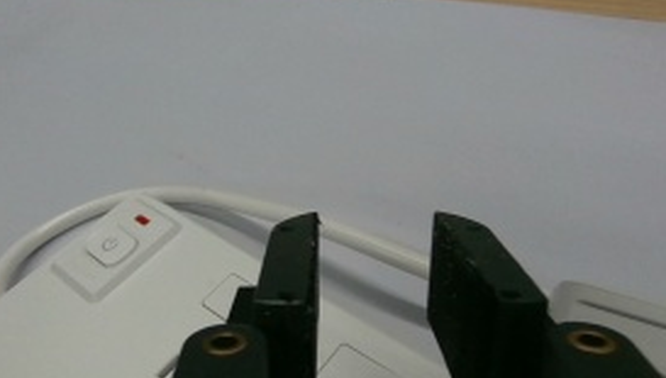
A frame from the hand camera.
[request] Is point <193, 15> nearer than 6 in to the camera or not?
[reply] Nope.
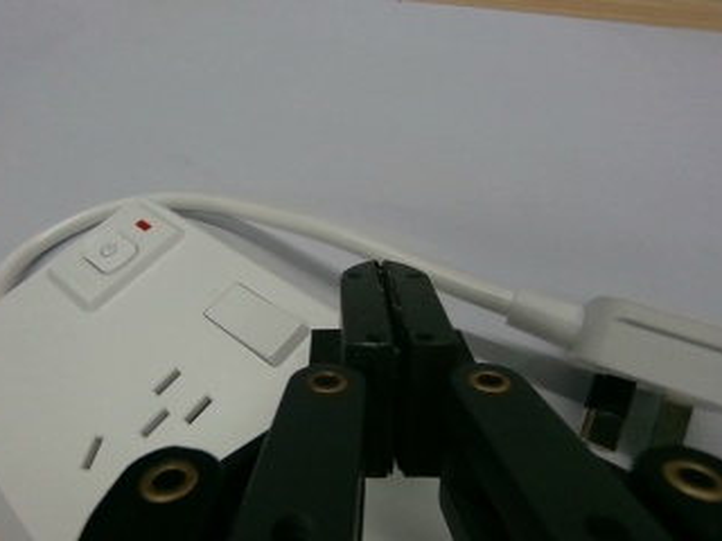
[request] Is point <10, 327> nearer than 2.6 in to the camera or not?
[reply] Nope.
